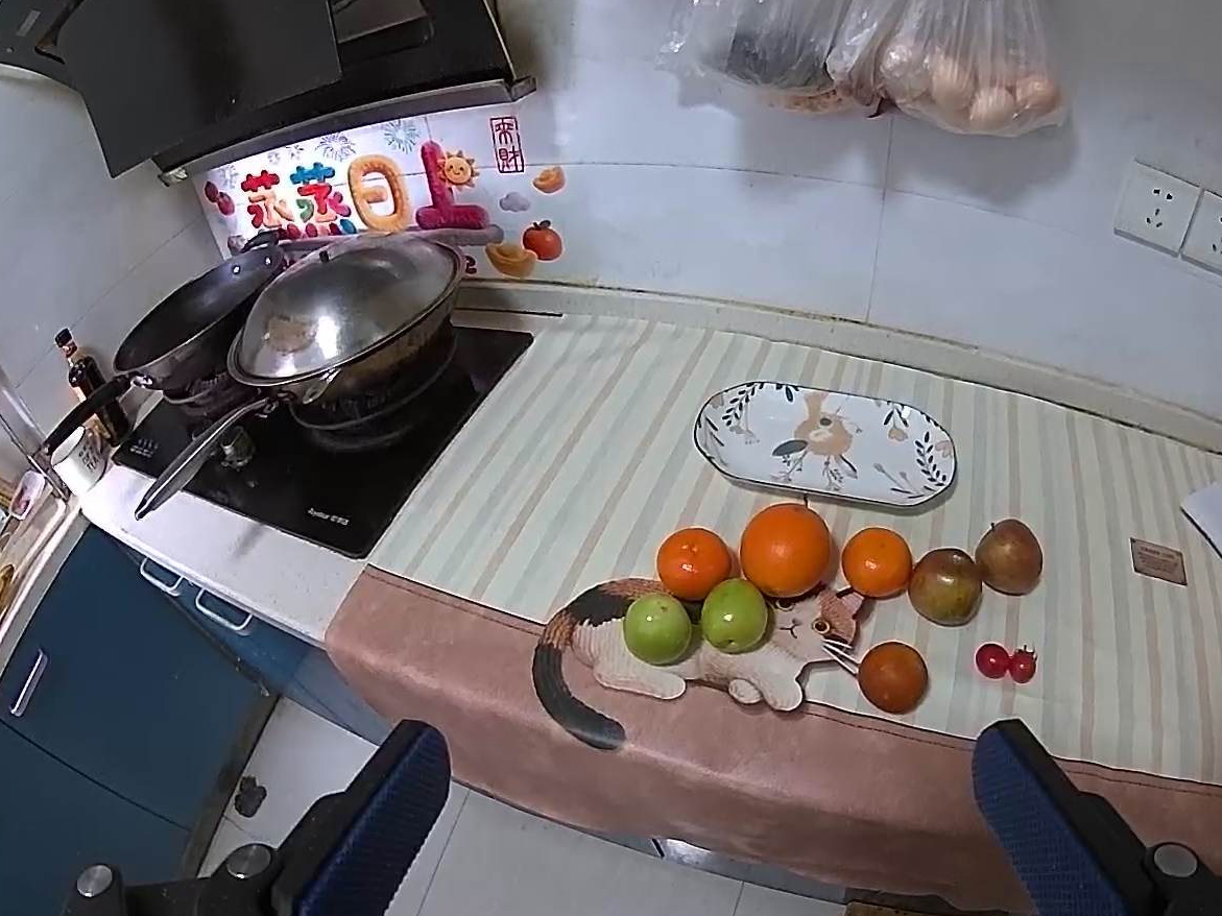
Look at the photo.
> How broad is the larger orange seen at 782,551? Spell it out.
Eight centimetres
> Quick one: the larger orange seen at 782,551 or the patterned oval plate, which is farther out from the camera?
The patterned oval plate
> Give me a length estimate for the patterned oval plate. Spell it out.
Twenty-eight centimetres
